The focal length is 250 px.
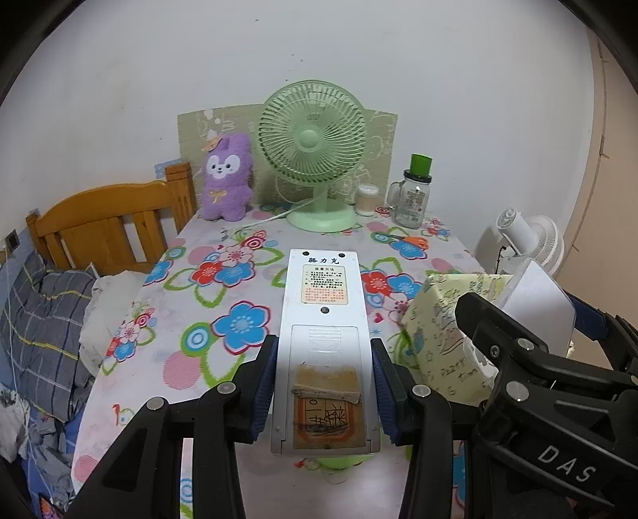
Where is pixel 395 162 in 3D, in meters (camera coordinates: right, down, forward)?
(0.213, -0.334, 0.626)

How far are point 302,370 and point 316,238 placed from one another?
1.448 feet

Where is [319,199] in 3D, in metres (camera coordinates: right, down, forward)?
(-0.006, -0.188, 0.561)

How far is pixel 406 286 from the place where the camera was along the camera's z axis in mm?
413

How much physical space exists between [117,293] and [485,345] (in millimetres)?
651

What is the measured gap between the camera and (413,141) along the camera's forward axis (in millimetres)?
586

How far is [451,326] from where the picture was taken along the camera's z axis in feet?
0.700

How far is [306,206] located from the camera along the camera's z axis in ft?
1.958

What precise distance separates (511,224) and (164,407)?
86.8 cm

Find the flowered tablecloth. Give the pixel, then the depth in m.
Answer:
(239,280), 0.401 m

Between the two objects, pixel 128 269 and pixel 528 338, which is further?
pixel 128 269

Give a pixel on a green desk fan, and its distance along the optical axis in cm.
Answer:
(315, 160), 41.1 cm

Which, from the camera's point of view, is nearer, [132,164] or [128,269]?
[132,164]

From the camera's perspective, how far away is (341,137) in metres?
0.380

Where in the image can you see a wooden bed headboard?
[112,224]

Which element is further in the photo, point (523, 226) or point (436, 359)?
point (523, 226)

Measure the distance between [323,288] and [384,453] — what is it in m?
0.195

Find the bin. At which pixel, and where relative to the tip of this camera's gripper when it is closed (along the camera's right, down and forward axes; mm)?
(435, 339), offset (124, 32, 112)

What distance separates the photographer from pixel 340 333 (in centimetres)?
11.3

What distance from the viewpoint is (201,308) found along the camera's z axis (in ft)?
1.122

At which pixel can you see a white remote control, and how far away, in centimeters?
(324, 319), 11.8 centimeters

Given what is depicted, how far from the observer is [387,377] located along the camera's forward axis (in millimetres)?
85
